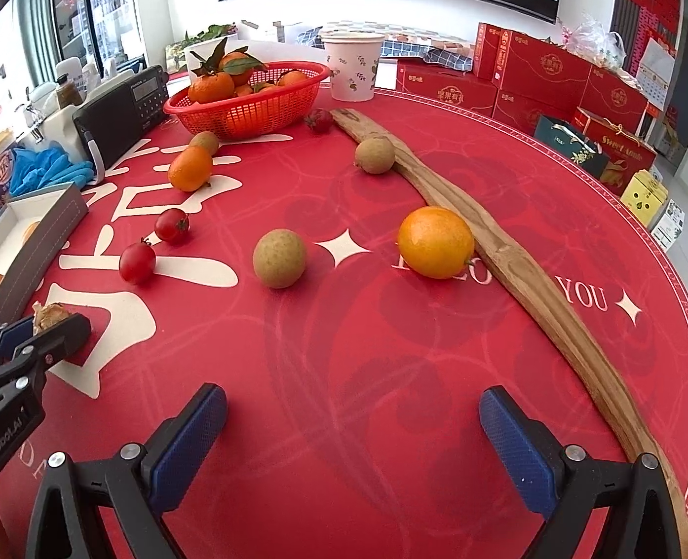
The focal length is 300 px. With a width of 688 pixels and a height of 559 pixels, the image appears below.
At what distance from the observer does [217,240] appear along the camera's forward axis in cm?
17.0

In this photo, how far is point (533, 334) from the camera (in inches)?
5.00

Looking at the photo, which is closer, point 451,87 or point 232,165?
point 232,165

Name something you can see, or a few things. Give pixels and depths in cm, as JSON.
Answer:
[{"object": "orange", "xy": [435, 242], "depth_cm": 12.8}, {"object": "long wooden back-scratcher", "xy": [513, 279], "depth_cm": 13.8}, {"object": "paper cup", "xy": [353, 66], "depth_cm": 28.1}]

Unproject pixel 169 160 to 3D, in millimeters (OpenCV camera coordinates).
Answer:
(-172, -120, 249)

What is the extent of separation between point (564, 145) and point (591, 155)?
0.11 meters

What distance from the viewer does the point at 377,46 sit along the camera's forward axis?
26.7 centimetres

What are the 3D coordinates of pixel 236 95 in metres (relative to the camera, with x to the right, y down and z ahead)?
(-0.108, -0.185, 0.251)

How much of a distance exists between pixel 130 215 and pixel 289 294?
165 mm

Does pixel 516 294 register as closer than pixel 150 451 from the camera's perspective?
No

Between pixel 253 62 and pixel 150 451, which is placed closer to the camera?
pixel 150 451

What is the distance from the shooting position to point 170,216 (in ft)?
0.52

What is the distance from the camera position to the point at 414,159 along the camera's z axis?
20.9 centimetres

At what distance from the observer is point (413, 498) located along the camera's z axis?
8.6 cm

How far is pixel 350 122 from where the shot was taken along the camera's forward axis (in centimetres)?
25.3

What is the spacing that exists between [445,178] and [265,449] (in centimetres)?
20.6

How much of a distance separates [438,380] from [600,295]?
0.13 metres

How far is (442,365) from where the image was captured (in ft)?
0.39
